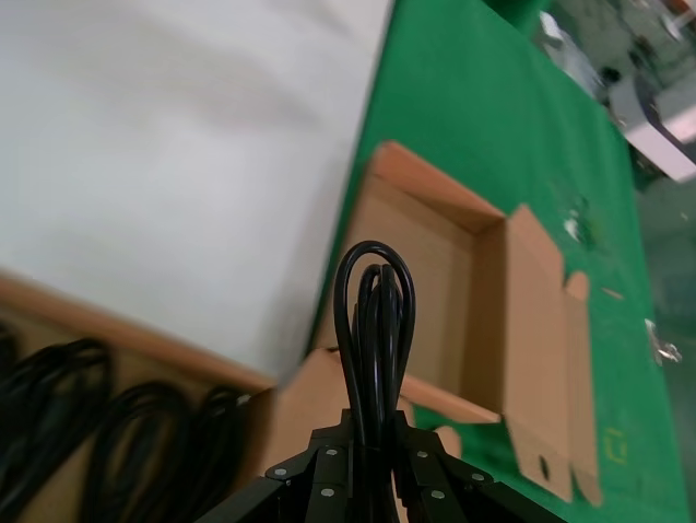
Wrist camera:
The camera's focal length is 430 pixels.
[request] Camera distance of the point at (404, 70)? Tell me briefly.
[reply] Approximately 60.8 cm.
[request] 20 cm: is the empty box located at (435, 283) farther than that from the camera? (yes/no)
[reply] Yes.
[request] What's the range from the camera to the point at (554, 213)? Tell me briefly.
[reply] 67.6 cm.
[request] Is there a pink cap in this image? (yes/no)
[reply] No.
